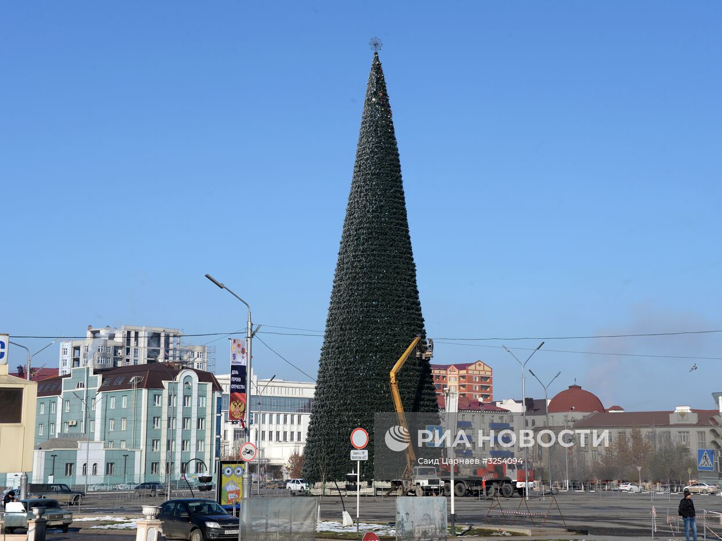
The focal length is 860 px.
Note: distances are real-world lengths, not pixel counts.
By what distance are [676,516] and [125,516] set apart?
79.7 feet

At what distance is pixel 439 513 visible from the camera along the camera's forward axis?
19850 millimetres

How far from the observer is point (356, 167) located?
60.3 metres

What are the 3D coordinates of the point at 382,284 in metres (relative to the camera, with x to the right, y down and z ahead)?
(1.45, 0.95, 57.73)

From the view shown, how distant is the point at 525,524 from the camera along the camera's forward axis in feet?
104

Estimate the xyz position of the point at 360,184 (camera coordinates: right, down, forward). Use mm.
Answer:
(-36, -5975, 59539)

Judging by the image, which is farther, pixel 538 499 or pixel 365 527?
pixel 538 499

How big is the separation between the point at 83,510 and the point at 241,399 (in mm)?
17399

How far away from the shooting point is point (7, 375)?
79.3 ft

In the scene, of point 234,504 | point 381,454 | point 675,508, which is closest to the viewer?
point 234,504

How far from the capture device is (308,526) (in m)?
18.2

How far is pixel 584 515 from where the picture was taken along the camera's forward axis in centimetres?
3764

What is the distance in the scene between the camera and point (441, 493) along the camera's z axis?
164ft

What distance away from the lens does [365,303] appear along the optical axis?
2263 inches

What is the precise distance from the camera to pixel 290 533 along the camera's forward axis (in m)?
18.0

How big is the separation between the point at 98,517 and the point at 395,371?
23.0 m

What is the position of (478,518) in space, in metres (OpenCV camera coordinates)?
(4.65, 9.83, 33.96)

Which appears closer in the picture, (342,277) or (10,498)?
(10,498)

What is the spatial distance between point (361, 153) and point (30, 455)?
4020cm

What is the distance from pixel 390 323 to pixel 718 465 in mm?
36099

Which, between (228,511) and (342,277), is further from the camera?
(342,277)

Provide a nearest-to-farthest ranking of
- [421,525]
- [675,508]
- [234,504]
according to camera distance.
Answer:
1. [421,525]
2. [234,504]
3. [675,508]

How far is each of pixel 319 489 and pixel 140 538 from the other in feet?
123
